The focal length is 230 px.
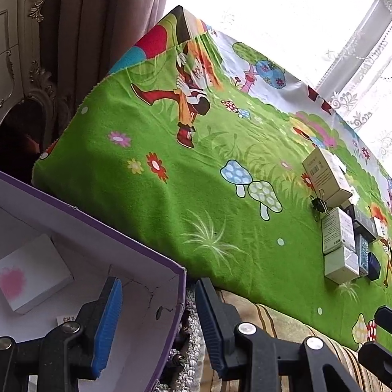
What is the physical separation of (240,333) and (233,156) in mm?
287

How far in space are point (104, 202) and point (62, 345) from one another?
0.170 meters

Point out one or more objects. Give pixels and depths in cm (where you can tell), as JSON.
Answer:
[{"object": "pink blot", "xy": [10, 282], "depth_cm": 19.3}, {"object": "purple box", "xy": [146, 259], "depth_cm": 21.3}, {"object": "bright window", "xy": [295, 15]}]

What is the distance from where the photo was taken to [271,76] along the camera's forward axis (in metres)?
0.579

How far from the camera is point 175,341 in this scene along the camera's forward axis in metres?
0.173

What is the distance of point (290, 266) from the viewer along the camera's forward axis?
27.0 cm

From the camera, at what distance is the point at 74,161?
0.699 feet

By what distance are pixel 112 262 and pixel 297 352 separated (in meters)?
0.237

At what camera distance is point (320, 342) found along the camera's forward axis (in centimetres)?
6.4

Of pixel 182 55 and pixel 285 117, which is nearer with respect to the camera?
pixel 182 55

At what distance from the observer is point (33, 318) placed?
20.6 cm

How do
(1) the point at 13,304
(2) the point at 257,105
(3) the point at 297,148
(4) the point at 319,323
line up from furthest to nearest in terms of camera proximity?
(2) the point at 257,105, (3) the point at 297,148, (4) the point at 319,323, (1) the point at 13,304

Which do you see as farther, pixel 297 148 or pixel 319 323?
pixel 297 148

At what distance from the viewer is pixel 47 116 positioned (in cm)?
59.1

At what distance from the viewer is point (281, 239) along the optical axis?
28.6 cm

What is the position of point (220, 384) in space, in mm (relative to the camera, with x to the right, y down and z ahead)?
(24, 131, 127)

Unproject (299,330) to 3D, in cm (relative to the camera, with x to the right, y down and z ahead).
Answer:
(10.9, 12.6, 18.9)

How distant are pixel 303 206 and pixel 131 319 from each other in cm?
29.9
